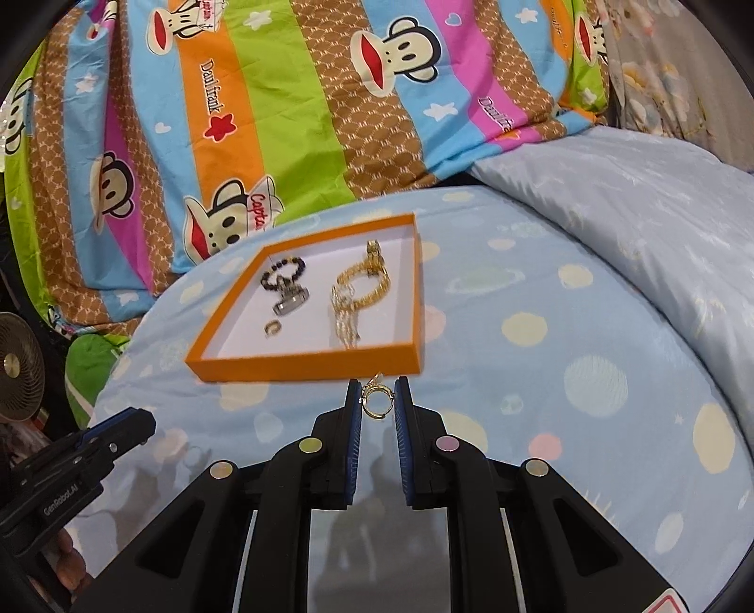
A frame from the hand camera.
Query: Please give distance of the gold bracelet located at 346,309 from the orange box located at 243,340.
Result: 0.120 m
